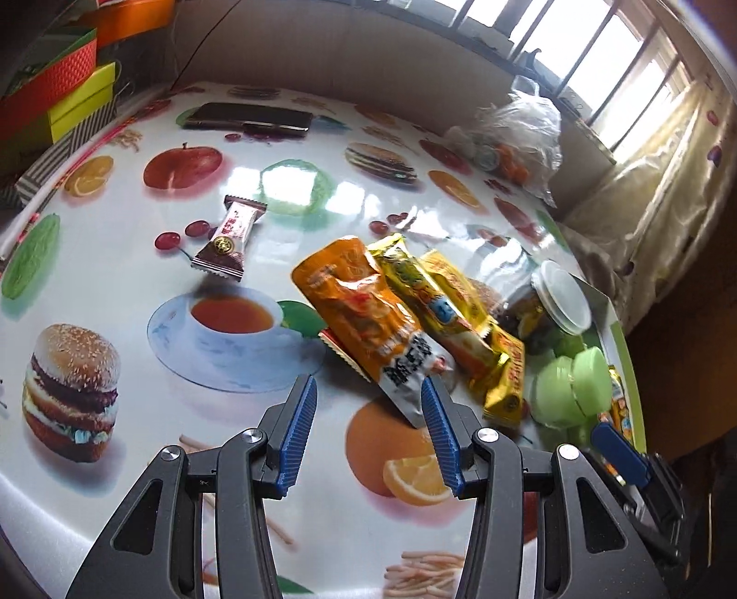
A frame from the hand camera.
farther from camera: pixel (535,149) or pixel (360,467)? Pixel (535,149).
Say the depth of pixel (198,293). 0.155 metres.
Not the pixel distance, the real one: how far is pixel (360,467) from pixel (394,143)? 0.395 metres.
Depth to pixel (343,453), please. 0.139 metres.
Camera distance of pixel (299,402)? 0.096 metres.
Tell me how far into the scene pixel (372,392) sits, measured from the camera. 0.163 metres.
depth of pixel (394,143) 0.358 metres.
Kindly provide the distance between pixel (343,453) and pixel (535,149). 0.521 metres.
